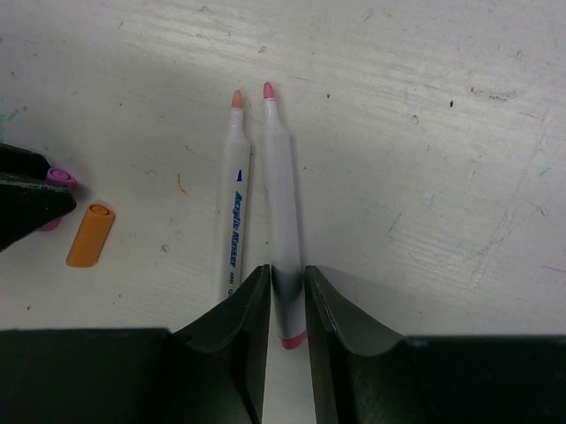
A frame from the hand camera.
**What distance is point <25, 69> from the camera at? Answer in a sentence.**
In camera coordinates, point <25, 69> has a depth of 6.3 in.

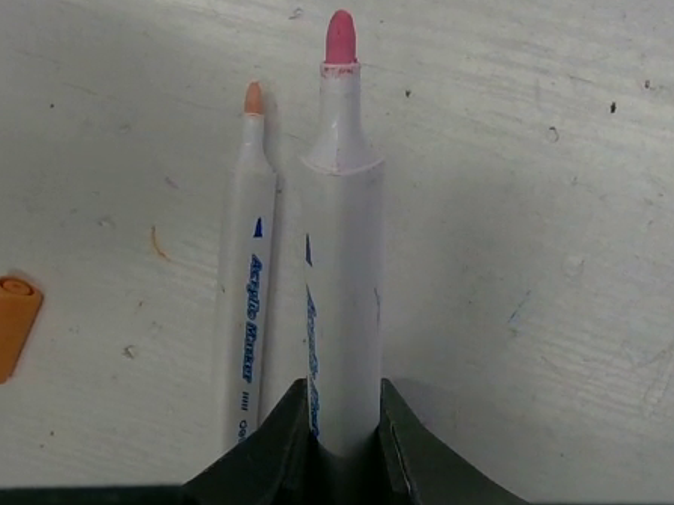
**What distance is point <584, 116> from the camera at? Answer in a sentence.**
In camera coordinates, point <584, 116> has a depth of 5.3 in.

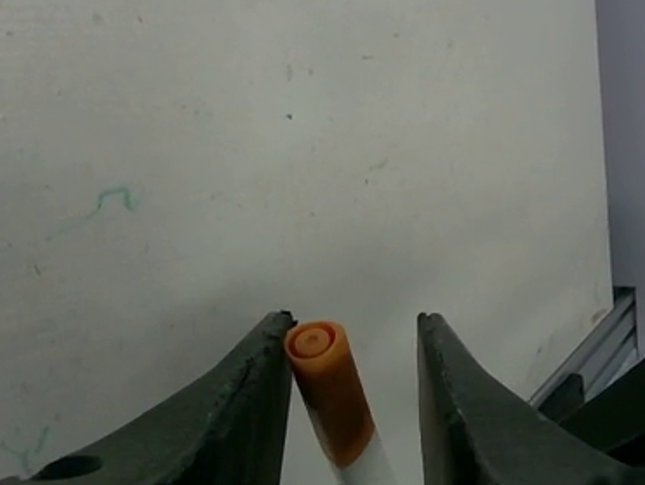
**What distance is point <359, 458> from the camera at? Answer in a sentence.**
In camera coordinates, point <359, 458> has a depth of 5.6 in.

